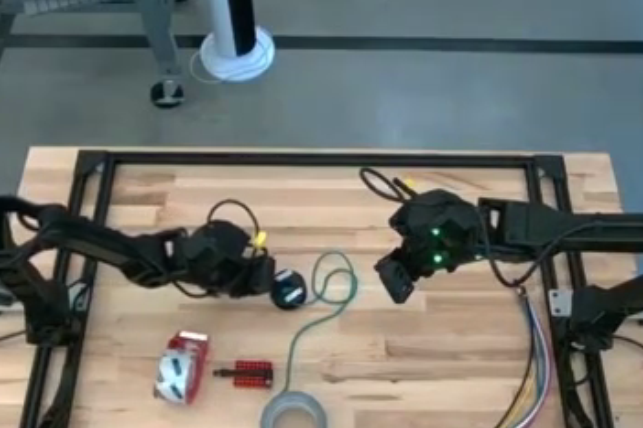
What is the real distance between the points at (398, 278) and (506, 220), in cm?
16.8
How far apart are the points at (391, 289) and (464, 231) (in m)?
0.136
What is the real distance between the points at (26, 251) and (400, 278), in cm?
49.0
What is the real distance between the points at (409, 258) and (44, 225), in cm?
50.3
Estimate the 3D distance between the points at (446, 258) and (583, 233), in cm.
18.7
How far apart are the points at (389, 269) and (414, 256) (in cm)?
6.3
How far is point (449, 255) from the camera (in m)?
0.828
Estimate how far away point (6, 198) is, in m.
0.730
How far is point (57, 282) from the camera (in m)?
0.929
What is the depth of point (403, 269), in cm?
84.0
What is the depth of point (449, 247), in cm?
82.3
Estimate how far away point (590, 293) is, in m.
0.912
